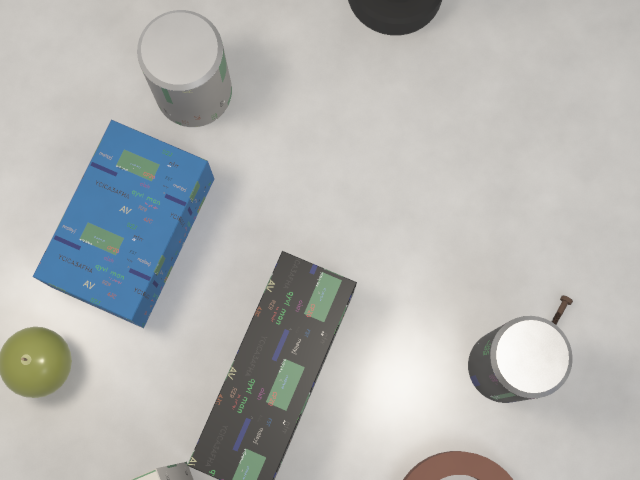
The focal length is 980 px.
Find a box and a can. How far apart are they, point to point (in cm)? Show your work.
Box: pixel (126, 223), depth ≈ 85.8 cm
Can: pixel (520, 360), depth ≈ 78.1 cm
Difference in the image plane ≈ 34.7 cm
Depth difference = 85.8 − 78.1 = 7.7 cm
Total distance = √(difference in the image plane² + depth difference²) = √(34.7² + 7.7²) = 35.5 cm
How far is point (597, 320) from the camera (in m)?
0.91
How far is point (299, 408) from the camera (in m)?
0.82
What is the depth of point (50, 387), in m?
0.85
